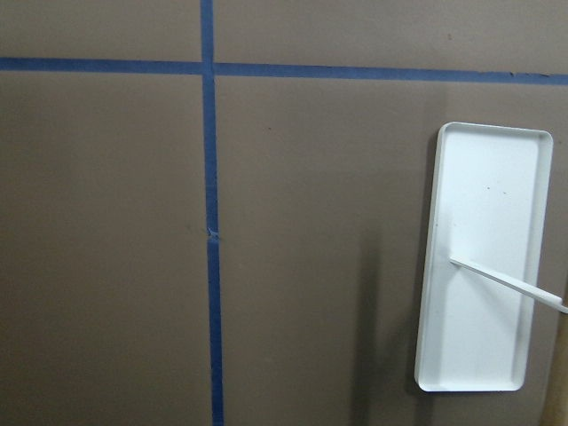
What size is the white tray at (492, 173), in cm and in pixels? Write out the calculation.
Real span ~ 24.3 cm
Edges: (469, 390), (497, 127)
Span in pixels = sqrt((497 - 469)**2 + (390 - 127)**2) = 264 px
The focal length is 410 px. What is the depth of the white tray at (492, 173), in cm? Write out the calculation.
Distance = focal length * real span / span in pixels = 410 * 24.3 / 264 = 37.7 cm
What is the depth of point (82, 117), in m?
0.32
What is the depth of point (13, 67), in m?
0.31
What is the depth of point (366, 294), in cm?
36.6
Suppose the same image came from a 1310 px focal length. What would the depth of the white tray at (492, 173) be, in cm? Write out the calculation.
Distance = focal length * real span / span in pixels = 1310 * 24.3 / 264 = 120.6 cm
